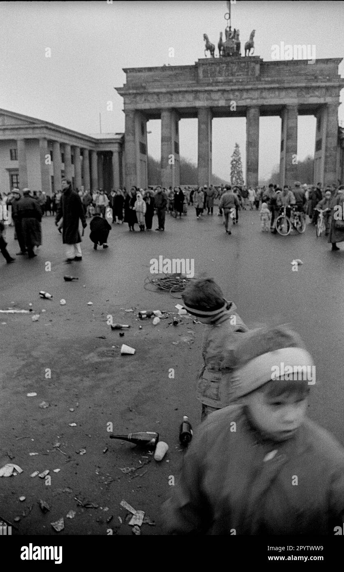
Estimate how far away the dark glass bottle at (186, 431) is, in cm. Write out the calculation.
Edge pixels: (187, 416), (184, 447)
True span ≈ 23.9 cm
Span in the image = √((187 - 184)² + (447 - 416)²) = 31 px
Focal length ≈ 520 px
Distance from the camera = focal length × true span / span in the image = 520 × 23.9 / 31 = 400.9 cm
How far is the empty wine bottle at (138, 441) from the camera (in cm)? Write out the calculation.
Edge pixels: (109, 438), (158, 441)
True span ≈ 36.3 cm
Span in the image = √((158 - 109)² + (441 - 438)²) = 49 px
Distance from the camera = focal length × true span / span in the image = 520 × 36.3 / 49 = 385.2 cm
